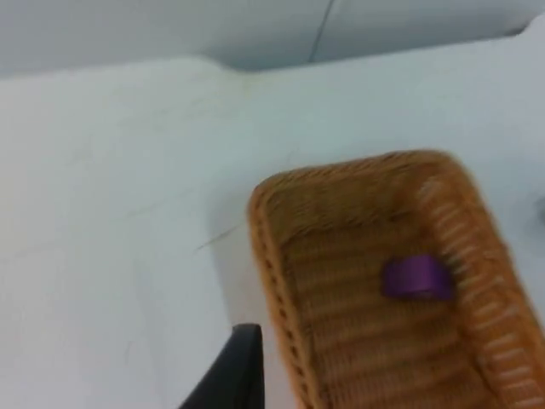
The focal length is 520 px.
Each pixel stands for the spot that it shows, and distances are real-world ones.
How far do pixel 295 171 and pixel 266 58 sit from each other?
0.731 ft

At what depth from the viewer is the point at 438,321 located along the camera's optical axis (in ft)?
1.46

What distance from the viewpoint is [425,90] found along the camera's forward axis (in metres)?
0.56

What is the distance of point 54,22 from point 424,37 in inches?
16.54

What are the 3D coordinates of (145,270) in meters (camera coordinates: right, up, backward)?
(-0.107, -0.046, -0.430)

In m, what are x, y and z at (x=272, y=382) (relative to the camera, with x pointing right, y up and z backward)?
(-0.002, -0.132, -0.412)

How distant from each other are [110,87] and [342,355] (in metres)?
0.32

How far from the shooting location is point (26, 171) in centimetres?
44.5

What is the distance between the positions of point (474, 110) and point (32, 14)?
435 millimetres

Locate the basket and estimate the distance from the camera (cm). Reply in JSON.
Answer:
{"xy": [281, 282], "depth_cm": 37.9}

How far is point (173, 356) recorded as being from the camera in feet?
1.34

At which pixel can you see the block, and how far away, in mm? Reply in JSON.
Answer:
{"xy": [416, 276], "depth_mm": 430}

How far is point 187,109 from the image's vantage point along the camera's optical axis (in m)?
0.50

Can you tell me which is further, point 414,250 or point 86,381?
point 414,250

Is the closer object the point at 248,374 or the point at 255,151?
the point at 248,374

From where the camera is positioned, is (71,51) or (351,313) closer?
(351,313)

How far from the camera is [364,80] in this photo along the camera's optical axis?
549 millimetres

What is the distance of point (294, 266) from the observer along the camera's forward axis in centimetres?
44.2

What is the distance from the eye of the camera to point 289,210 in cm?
43.3
